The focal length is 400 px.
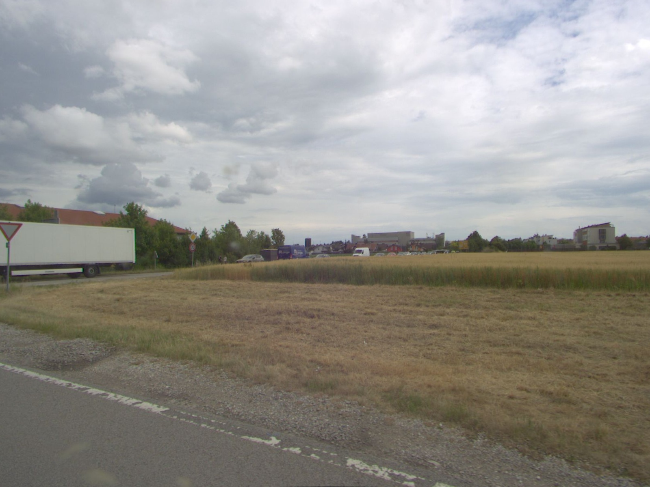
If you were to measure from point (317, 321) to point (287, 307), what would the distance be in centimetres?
237

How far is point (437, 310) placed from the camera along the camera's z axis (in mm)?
11068

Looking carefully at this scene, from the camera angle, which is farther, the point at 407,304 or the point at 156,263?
the point at 156,263

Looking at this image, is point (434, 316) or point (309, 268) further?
point (309, 268)

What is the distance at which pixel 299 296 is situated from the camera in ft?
48.8

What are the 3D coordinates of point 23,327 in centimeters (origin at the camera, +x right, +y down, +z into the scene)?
(-646, 173, 855)

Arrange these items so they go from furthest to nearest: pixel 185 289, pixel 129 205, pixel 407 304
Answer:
pixel 129 205, pixel 185 289, pixel 407 304

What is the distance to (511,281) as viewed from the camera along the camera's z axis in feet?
57.4

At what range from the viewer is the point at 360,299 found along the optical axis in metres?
13.8

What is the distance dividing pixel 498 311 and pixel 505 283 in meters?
7.50

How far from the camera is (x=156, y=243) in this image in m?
51.4

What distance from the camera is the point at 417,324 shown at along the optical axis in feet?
30.0

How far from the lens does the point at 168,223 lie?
2375 inches

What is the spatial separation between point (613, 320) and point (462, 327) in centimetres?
355

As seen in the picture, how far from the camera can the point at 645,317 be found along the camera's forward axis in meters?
9.63

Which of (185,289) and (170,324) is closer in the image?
(170,324)

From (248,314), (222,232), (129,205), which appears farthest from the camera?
(222,232)

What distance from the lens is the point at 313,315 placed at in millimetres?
10601

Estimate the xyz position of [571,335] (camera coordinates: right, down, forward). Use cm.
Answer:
(496, 177, 796)

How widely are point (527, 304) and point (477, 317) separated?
3472mm

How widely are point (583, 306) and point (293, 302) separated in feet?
29.2

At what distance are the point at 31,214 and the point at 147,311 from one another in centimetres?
4062

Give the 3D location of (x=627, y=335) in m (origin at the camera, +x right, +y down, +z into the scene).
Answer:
(5.91, 1.73, 7.74)
